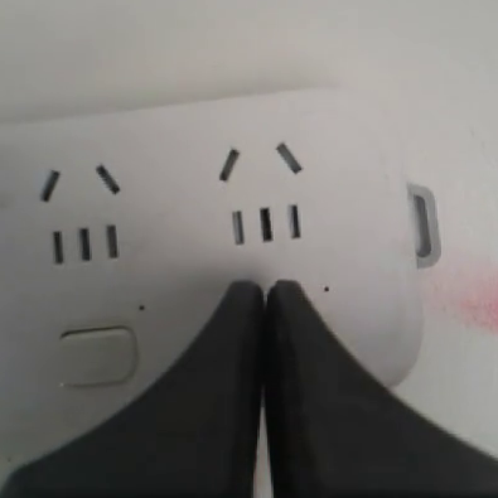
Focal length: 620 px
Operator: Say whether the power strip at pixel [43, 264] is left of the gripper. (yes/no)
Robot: Yes.
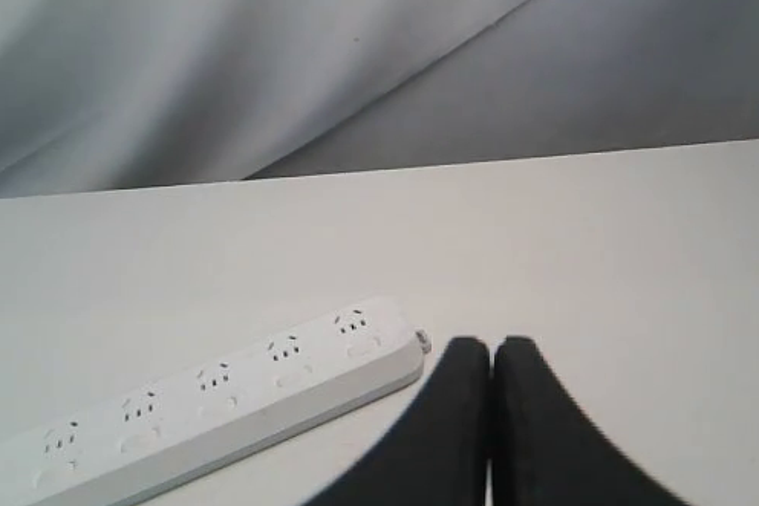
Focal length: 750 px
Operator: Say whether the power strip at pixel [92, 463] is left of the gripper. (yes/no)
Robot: Yes.
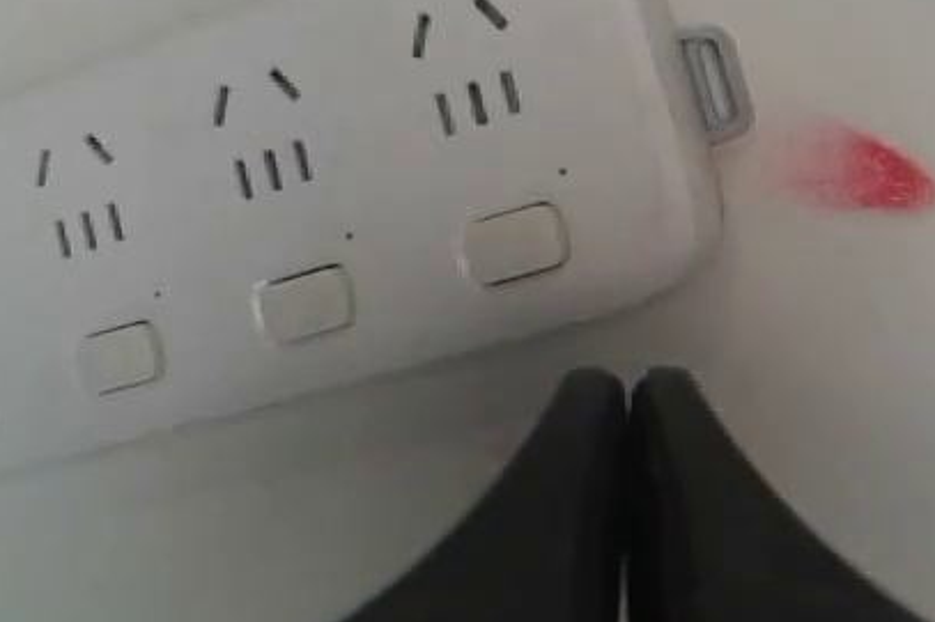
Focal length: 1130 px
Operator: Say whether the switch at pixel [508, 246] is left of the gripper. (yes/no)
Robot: Yes.
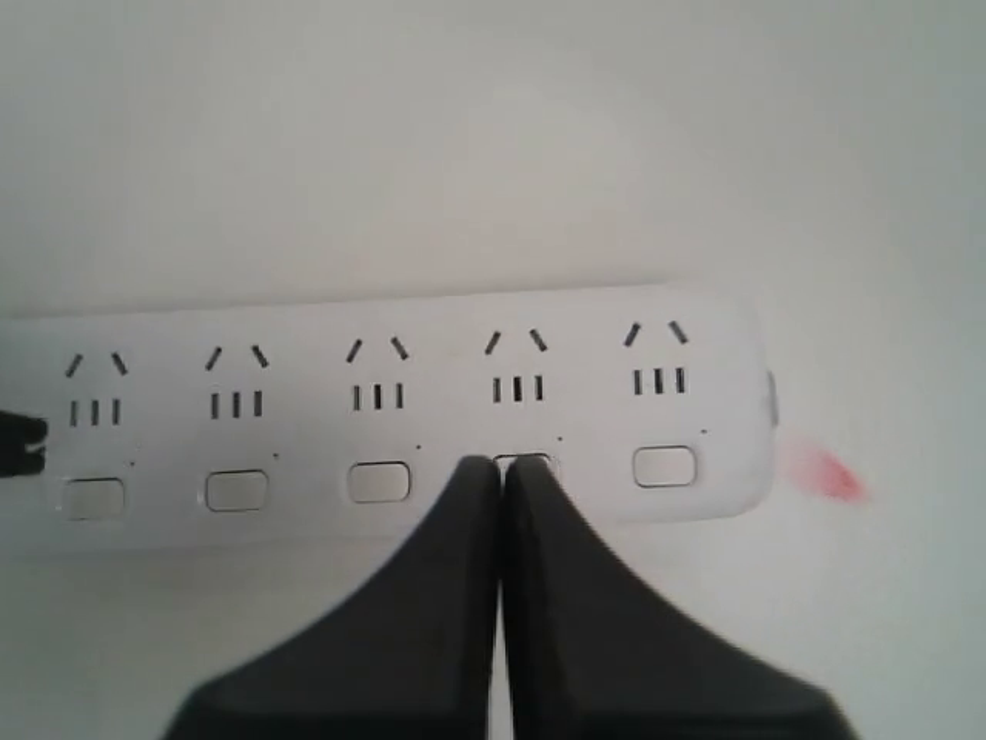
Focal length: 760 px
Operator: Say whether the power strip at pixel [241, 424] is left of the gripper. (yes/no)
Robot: Yes.
